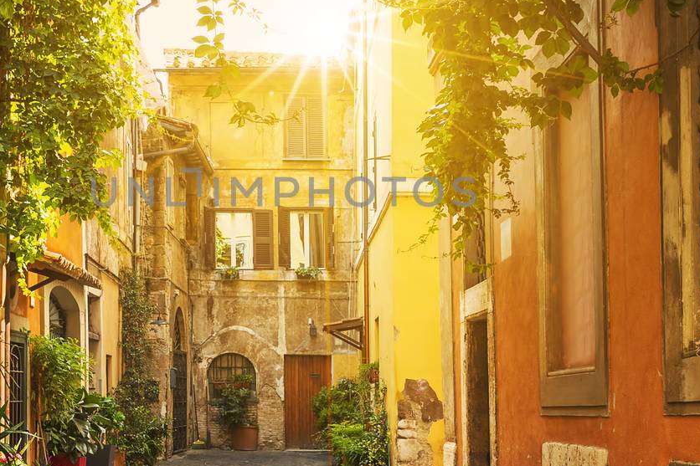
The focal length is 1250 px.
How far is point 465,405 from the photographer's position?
11.5 meters

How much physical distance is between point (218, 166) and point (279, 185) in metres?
1.65

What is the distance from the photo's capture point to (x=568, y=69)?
22.6 ft

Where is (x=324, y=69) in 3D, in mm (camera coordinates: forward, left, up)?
(31228, 640, 4107)

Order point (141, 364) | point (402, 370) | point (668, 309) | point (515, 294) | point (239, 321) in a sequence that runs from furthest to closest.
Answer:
point (239, 321), point (141, 364), point (402, 370), point (515, 294), point (668, 309)

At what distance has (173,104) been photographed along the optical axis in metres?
31.6

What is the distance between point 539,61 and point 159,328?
1648cm

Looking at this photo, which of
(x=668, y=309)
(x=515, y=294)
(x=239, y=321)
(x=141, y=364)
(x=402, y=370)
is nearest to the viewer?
(x=668, y=309)

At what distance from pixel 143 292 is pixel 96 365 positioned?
14.7 feet

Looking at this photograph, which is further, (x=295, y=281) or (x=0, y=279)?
(x=295, y=281)

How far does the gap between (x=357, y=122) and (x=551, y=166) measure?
56.7 feet

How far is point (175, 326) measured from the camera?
89.7ft

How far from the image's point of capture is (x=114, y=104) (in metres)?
11.1

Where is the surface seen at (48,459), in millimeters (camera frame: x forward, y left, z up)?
(12862, 3105, -2341)

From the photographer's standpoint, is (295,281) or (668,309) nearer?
(668,309)

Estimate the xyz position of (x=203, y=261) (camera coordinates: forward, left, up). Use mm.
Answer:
(30050, 3539, -685)

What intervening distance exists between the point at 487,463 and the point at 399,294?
6864 millimetres

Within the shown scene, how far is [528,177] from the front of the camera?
29.6 ft

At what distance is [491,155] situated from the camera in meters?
7.55

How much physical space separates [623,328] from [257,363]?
24.0 metres

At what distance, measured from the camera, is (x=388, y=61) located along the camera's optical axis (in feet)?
61.0

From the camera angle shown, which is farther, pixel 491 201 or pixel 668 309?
pixel 491 201

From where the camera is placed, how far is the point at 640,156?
624 cm
